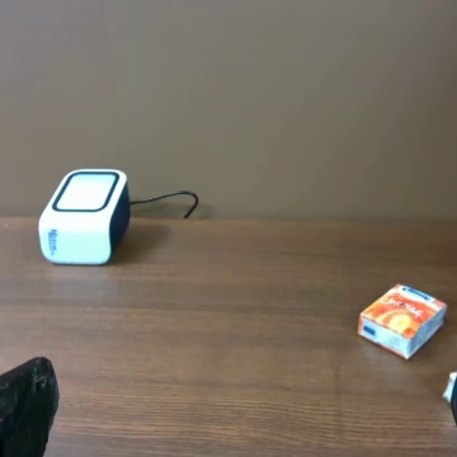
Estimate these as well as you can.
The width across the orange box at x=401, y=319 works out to 5.8 centimetres.
